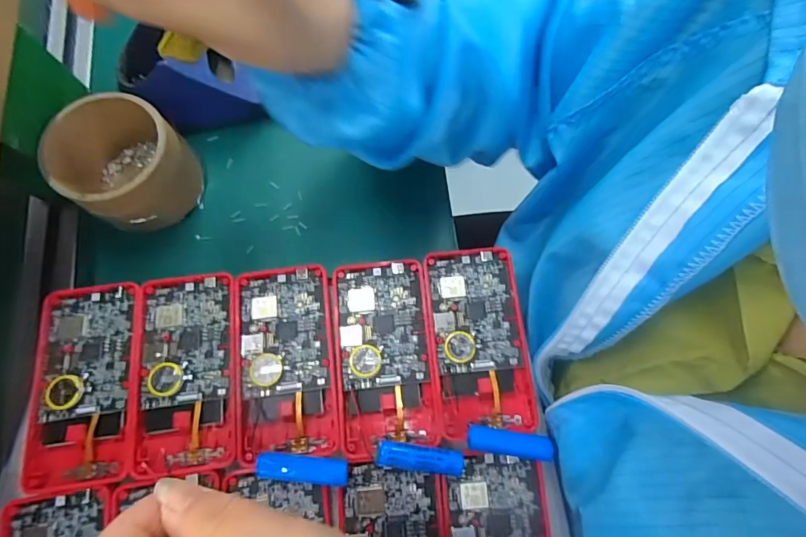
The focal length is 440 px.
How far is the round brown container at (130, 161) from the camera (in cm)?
33.4
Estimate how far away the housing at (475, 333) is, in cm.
29.2
